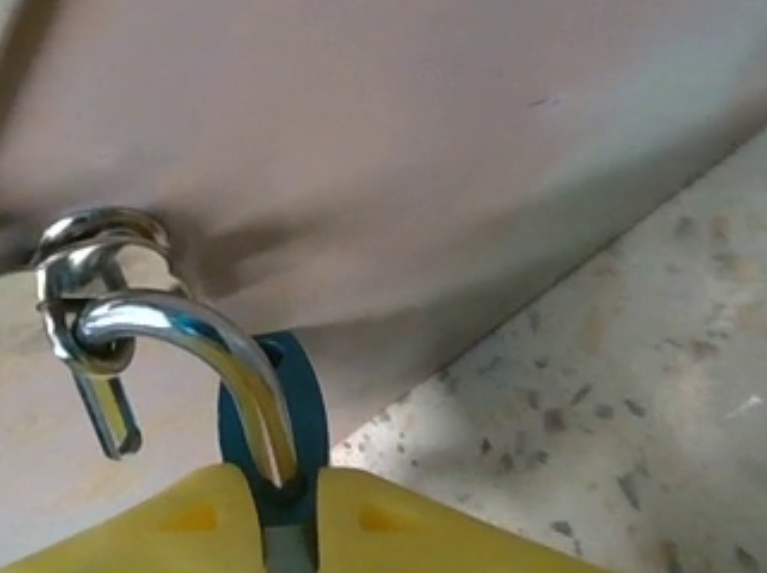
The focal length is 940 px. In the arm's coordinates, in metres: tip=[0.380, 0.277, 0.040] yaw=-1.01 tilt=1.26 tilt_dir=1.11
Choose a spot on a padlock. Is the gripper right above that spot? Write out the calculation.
Padlock: pixel (273, 421)
Where the gripper would land: (527, 538)
Error right in the picture ≈ 0.007 m (as if seen from straight overhead; perspective puts the point's pixel left of the landing spot)
Error up in the picture ≈ 0.007 m
Picture right, in the arm's axes = (cos(yaw), sin(yaw)) = (cos(-1.01), sin(-1.01)) = (0.532, -0.847)
Picture up, in the arm's axes = (-sin(yaw), cos(yaw)) = (0.847, 0.532)
Move = error right · picture right + error up · picture up = 0.007 · (0.532, -0.847) + 0.007 · (0.847, 0.532) = (0.010, -0.002) m
Goal = tip + move = (0.380, 0.277) + (0.010, -0.002) = (0.390, 0.275) m
Distance to move = √(0.010² + (-0.002)²) = 0.010 m
Lined up (within 0.02 m)? 0.010 < 0.02, so yes
